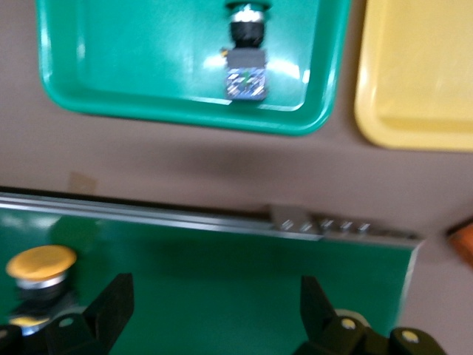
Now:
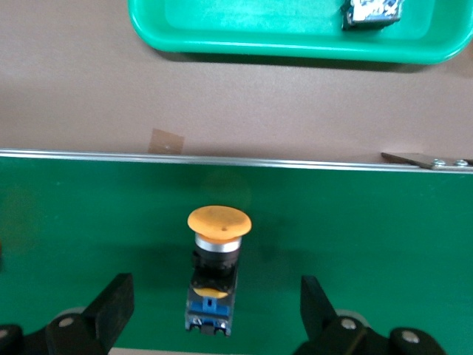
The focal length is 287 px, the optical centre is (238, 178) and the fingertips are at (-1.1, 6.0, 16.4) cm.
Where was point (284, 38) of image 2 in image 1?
[175, 104]
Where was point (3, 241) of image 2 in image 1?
out of view
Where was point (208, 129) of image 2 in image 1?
[118, 175]
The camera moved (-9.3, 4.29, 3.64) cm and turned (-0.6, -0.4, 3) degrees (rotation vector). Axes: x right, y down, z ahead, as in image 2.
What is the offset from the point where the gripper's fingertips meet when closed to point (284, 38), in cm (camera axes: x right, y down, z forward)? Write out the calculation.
Same point in image 1: (175, 104)
Lens distortion: small
Without the rotation = (175, 104) rotated by (0.6, 0.4, -3) degrees = (173, 104)
Disparity in x = 173 - 284 = -111 px
Pixels from centre = 173 - 238 = -65 px
Depth = (focal length * move right - pixels from centre * move ahead) / disparity = (287 * (-9.3) - (-65) * 3.64) / (-111) = (-2669.1 - (-236.6)) / (-111) = -2432.5 / (-111) = 21.9 cm
Right of the camera = (x - centre x) * depth / focal length = (284 - 238) * 21.9 / 287 = 3.5 cm
Down from the camera = (y - centre y) * depth / focal length = (38 - 178) * 21.9 / 287 = -10.7 cm
Offset = (right, down, depth) - fingertips = (3.5, -10.7, 21.9) - (-1.1, 6.0, 16.4) = (4.6, -16.7, 5.5) cm
Between the fingers? no
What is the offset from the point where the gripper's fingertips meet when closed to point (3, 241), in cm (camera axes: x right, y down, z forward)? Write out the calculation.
Same point in image 1: out of view, so can't triangulate
Depth by eye ~ 20.6 cm
Right of the camera ~ -17.1 cm
Down from the camera ~ 4.5 cm
Offset = (right, down, depth) - fingertips = (-17.1, 4.5, 20.6) - (-1.1, 6.0, 16.4) = (-16.0, -1.5, 4.2) cm
Between the fingers? no
